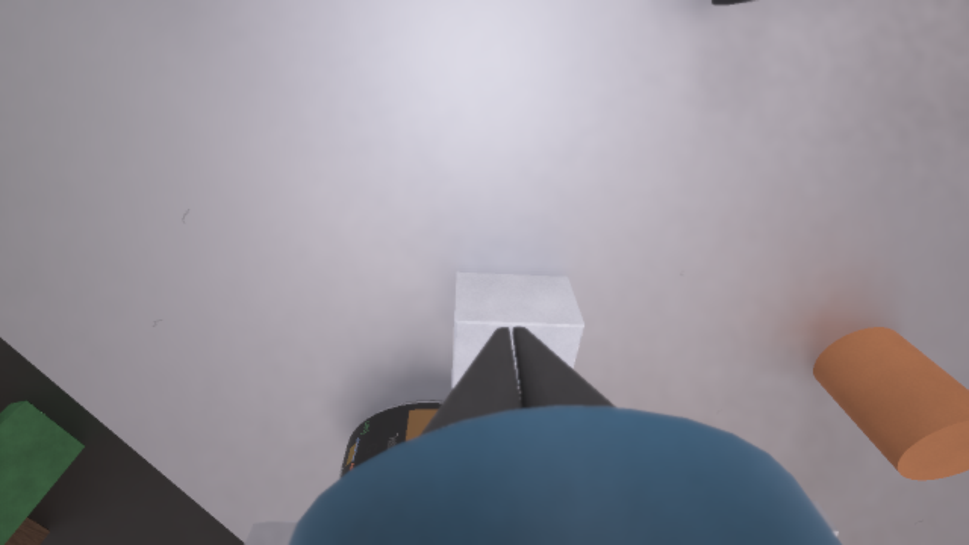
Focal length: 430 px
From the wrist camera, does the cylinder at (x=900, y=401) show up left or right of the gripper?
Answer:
Right.
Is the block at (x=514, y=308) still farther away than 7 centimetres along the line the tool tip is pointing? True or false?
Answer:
False.
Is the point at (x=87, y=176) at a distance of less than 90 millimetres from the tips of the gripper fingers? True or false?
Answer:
False.
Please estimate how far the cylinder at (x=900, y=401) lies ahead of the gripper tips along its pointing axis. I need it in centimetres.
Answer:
~1.8 centimetres.
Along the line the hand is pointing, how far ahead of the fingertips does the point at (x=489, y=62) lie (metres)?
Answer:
~0.045 metres.
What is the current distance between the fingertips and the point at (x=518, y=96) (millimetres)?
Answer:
~71 millimetres.
